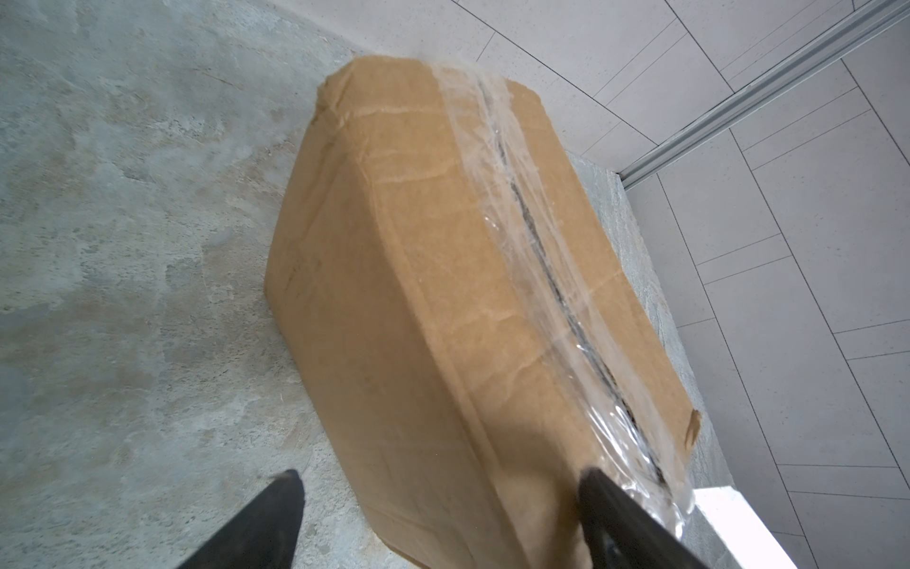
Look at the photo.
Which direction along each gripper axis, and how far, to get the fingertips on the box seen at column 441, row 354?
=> right by 0.001 metres, up by 0.040 metres and forward by 0.006 metres
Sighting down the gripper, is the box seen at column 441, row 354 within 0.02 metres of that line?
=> no
